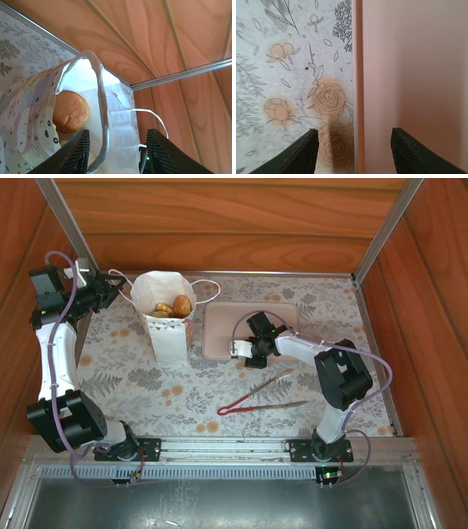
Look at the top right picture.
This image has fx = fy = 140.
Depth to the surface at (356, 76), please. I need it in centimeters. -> 11.2 centimeters
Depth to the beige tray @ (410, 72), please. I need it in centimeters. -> 12.1 centimeters
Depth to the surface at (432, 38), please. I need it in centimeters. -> 12.1 centimeters
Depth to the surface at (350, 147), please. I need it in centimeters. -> 12.1 centimeters
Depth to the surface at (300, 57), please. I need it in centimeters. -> 10.6 centimeters
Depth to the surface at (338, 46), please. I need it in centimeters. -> 11.0 centimeters
